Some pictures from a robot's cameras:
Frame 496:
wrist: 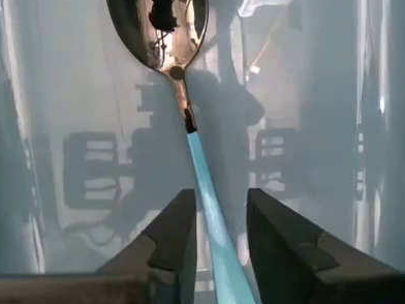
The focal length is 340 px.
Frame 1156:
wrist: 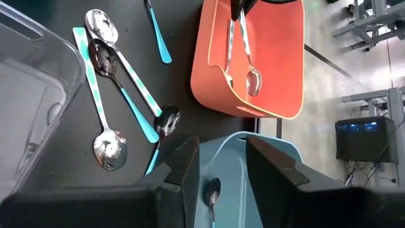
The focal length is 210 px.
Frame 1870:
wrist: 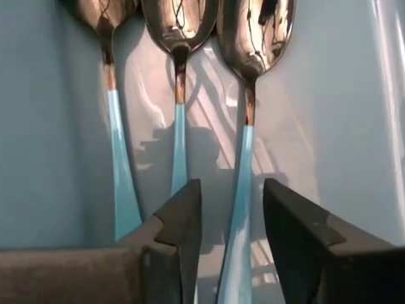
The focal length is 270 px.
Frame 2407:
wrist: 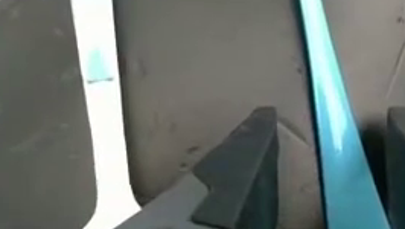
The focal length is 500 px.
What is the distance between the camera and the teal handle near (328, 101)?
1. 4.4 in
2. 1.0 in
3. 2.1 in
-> 1
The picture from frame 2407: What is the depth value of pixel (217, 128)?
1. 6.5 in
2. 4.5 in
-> 2
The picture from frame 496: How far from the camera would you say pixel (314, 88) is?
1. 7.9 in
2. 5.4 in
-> 2
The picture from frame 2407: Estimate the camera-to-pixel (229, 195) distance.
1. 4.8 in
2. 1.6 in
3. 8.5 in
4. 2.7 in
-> 4
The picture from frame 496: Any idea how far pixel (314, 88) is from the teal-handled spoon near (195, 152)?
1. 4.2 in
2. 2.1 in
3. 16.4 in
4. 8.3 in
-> 2
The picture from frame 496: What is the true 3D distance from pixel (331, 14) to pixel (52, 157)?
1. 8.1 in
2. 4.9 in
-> 2
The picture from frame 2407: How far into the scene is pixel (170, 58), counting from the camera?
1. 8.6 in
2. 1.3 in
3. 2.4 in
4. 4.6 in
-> 4
